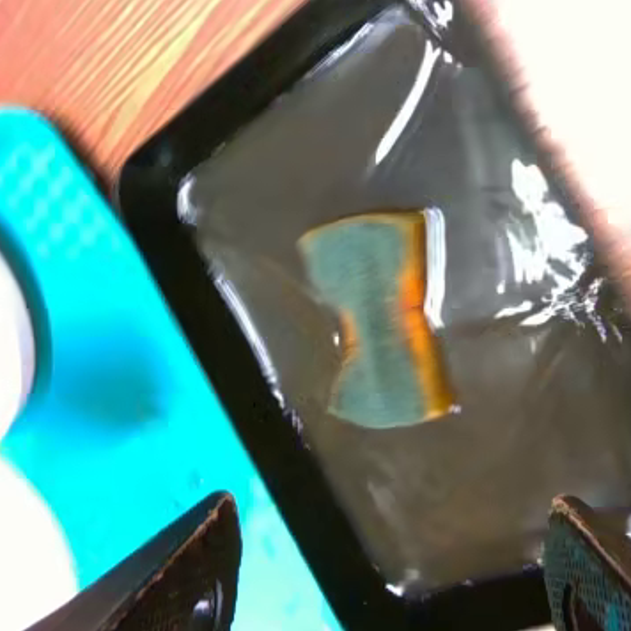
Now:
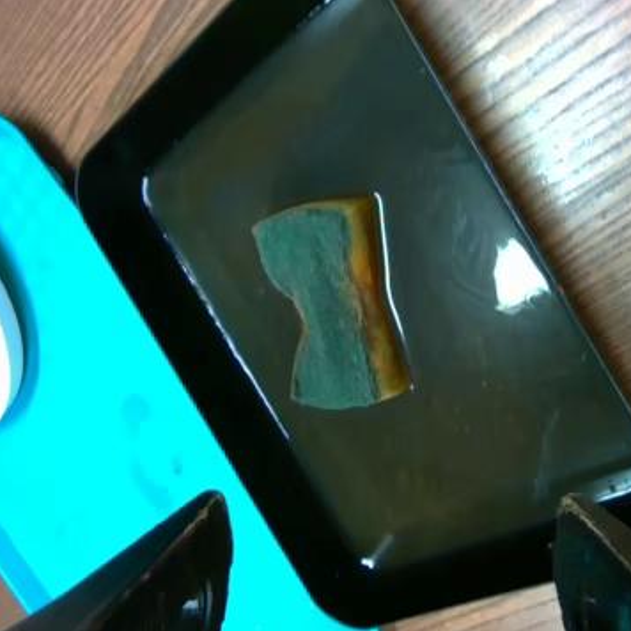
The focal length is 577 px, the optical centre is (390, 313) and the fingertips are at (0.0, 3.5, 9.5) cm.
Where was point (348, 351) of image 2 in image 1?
[393, 368]
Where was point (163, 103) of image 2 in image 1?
[212, 107]
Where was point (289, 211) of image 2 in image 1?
[343, 223]
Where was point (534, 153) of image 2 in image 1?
[592, 172]
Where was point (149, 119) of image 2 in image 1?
[195, 122]
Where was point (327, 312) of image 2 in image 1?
[374, 327]
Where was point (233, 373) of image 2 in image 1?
[267, 383]
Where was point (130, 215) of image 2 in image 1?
[167, 218]
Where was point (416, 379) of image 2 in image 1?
[462, 399]
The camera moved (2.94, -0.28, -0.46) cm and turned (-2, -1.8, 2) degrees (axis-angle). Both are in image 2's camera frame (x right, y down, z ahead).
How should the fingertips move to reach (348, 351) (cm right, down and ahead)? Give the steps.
Match in image 1: (393, 368)
Lens distortion: small
With the camera's turn undone = (393, 368) rotated by (2, 1.8, -2) degrees = (413, 347)
Disparity in x = 413 − 348 = 65 px
Pixels from centre = 413 − 390 = 23 px
Depth = (focal length × move right − pixels from centre × move ahead) ÷ disparity = (577 × 2.94 − 23 × (-0.46)) ÷ 65 = (1696.38 − (-10.58)) ÷ 65 = 1706.96 ÷ 65 = 26.3 cm
Right of the camera = (x − centre x) × depth ÷ focal length = (348 − 390) × 26.3 ÷ 577 = -1.9 cm
Down from the camera = (y − centre y) × depth ÷ focal length = (351 − 313) × 26.3 ÷ 577 = 1.7 cm
From the fingertips = (right, down, depth) − fingertips = (-1.9, 1.7, 26.3) − (0.0, 3.5, 9.5) = (-1.9, -1.8, 16.8) cm
Would the fingertips close on that exact spot? no
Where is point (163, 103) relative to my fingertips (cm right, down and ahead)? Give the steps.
Match in image 1: (212, 107)
Lens distortion: small
With the camera's turn undone = (212, 107) rotated by (2, 1.8, -2) degrees = (222, 92)
Disparity in x = 222 − 163 = 59 px
Pixels from centre = 222 − 390 = -168 px
Depth = (focal length × move right − pixels from centre × move ahead) ÷ disparity = (577 × 2.94 − (-168) × (-0.46)) ÷ 59 = (1696.38 − 77.28) ÷ 59 = 1619.1 ÷ 59 = 27.4 cm
Right of the camera = (x − centre x) × depth ÷ focal length = (163 − 390) × 27.4 ÷ 577 = -10.8 cm
Down from the camera = (y − centre y) × depth ÷ focal length = (103 − 313) × 27.4 ÷ 577 = -10.0 cm
From the fingertips = (right, down, depth) − fingertips = (-10.8, -10.0, 27.4) − (0.0, 3.5, 9.5) = (-10.8, -13.5, 17.9) cm
Would the fingertips close on that exact spot? no
